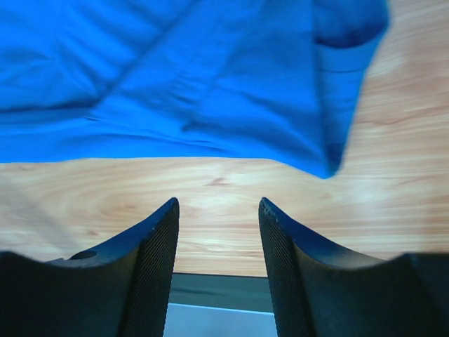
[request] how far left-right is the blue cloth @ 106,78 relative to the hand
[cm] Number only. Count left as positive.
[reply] 9.2
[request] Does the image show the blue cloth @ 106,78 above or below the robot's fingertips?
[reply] above
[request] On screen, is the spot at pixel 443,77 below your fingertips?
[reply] nope
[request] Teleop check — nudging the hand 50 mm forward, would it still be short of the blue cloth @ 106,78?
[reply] yep
